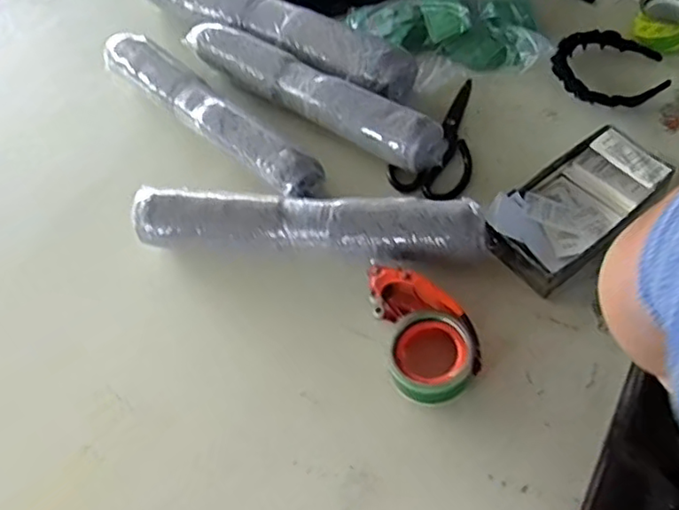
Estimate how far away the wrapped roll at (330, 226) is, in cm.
70.4
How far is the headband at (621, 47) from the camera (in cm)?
83.5
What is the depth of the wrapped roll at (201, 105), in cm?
81.1
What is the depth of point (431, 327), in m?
0.63
